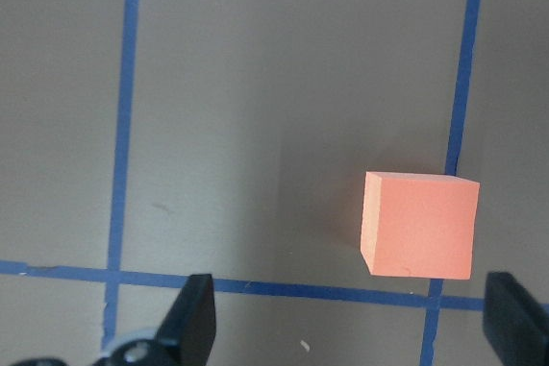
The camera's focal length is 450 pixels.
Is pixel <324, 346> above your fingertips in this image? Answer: No
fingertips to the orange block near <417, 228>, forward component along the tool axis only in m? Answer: 0.118 meters
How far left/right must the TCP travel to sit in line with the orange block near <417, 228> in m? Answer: Right: 0.049 meters
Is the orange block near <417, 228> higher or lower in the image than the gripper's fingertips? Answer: Higher
